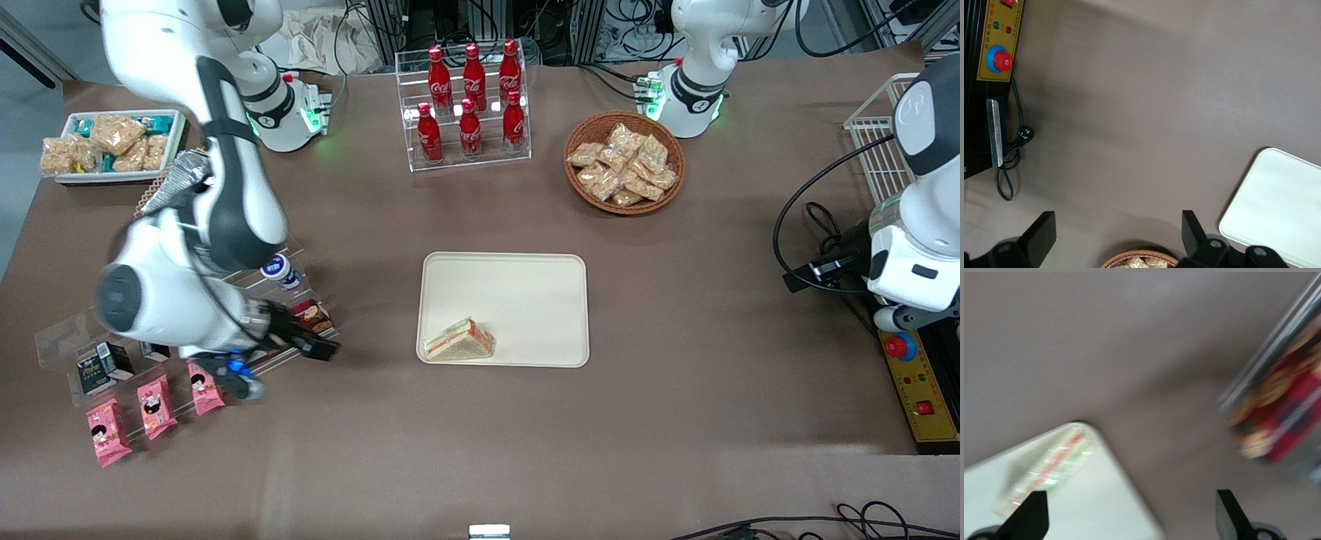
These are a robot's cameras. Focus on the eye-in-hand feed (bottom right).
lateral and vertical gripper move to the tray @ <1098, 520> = left by 0.086m and down by 0.208m
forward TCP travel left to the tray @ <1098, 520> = 0.316m
